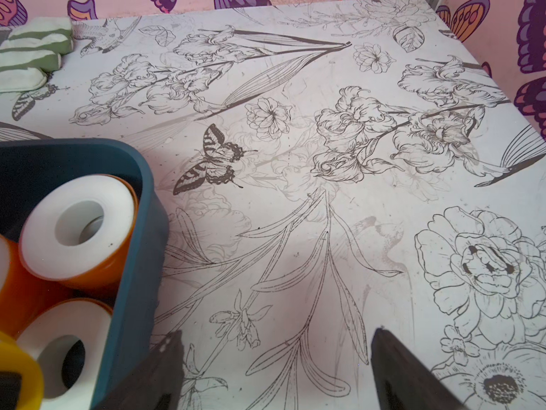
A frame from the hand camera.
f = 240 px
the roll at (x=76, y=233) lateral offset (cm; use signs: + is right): -14.1
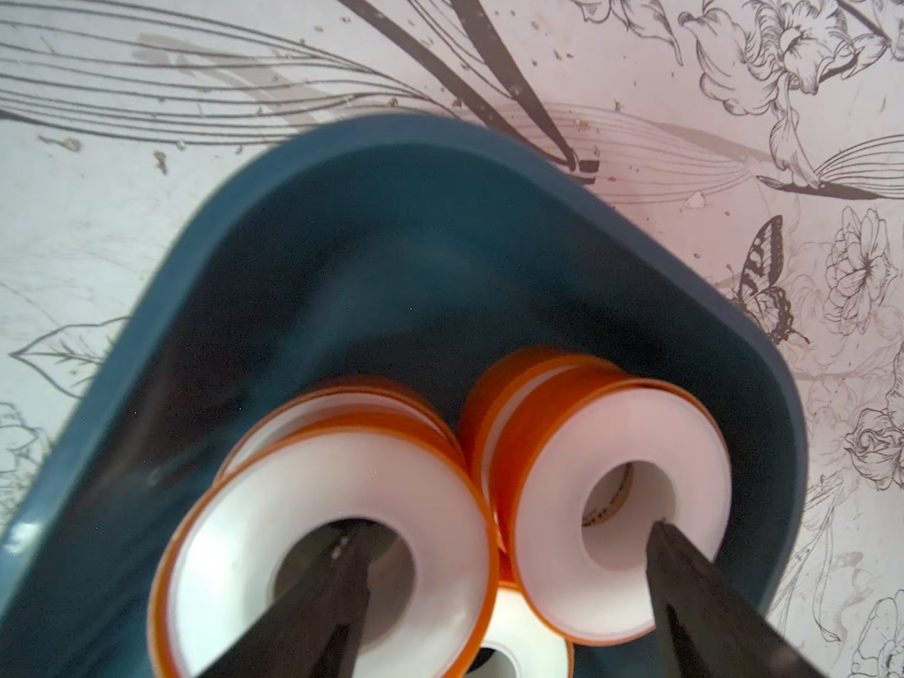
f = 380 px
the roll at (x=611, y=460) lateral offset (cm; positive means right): 2.7
